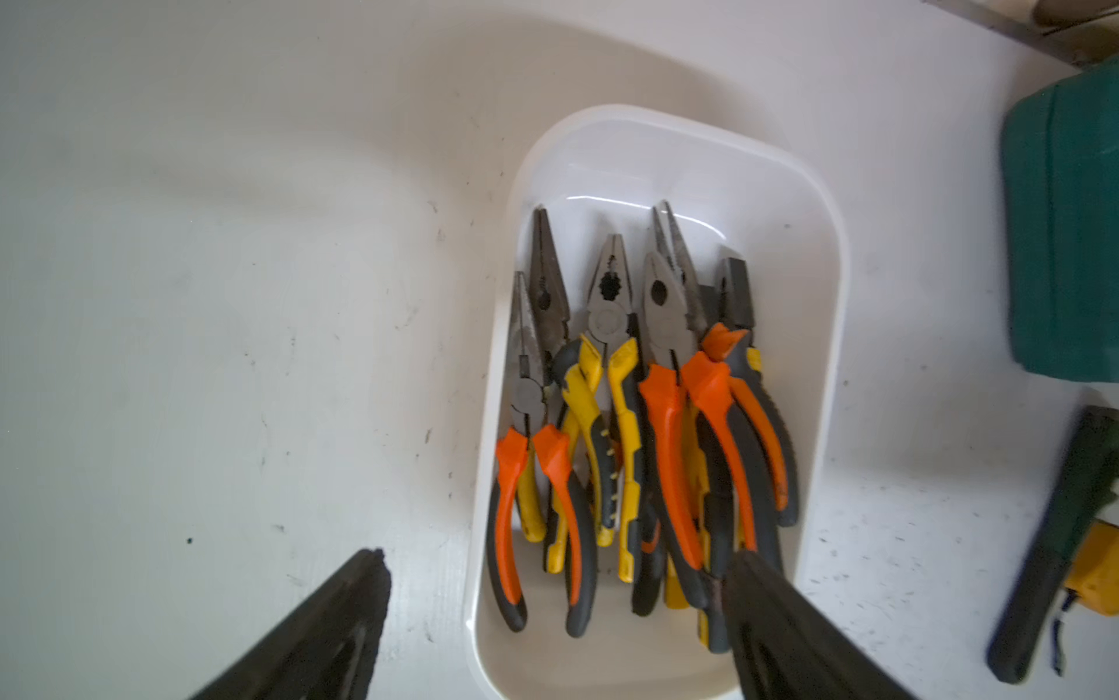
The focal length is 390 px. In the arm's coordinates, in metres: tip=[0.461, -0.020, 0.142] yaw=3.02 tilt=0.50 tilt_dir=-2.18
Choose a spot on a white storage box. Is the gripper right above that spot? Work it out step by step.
White storage box: pixel (619, 158)
Going straight down, the gripper lands at: (509, 457)
Error right in the picture ≈ 0.056 m
Error up in the picture ≈ 0.134 m
Picture right, in the arm's axes = (cos(yaw), sin(yaw)) = (cos(3.02), sin(3.02)) = (-0.993, 0.121)
Picture up, in the arm's axes = (-sin(yaw), cos(yaw)) = (-0.121, -0.993)
Move = error right × picture right + error up × picture up = 0.056 × (-0.993, 0.121) + 0.134 × (-0.121, -0.993) = (-0.072, -0.126) m
Goal = tip + move = (0.461, -0.020) + (-0.072, -0.126) = (0.389, -0.146) m
Length of the move = √((-0.072)² + (-0.126)²) = 0.145 m
Lined up (within 0.02 m)? 0.145 ≥ 0.02, so no
